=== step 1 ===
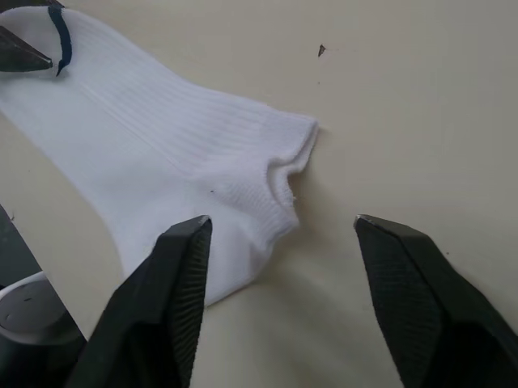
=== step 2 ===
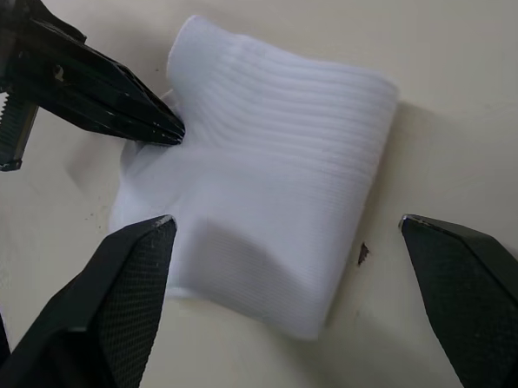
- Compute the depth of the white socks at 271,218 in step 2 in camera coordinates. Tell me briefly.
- I'd estimate 10.9 centimetres.
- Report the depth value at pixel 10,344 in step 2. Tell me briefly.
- About 18.6 centimetres.
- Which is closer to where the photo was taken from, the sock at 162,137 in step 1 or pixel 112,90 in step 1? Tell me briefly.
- That's the sock at 162,137 in step 1.
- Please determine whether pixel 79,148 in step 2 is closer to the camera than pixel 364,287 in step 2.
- No.
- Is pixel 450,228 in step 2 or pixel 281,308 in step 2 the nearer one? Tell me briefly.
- Closer: pixel 450,228 in step 2
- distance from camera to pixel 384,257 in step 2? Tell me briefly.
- Around 10.1 centimetres.
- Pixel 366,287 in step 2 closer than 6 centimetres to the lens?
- No.
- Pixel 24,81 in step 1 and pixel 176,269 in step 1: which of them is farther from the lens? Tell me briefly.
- Pixel 24,81 in step 1 sits farther back.
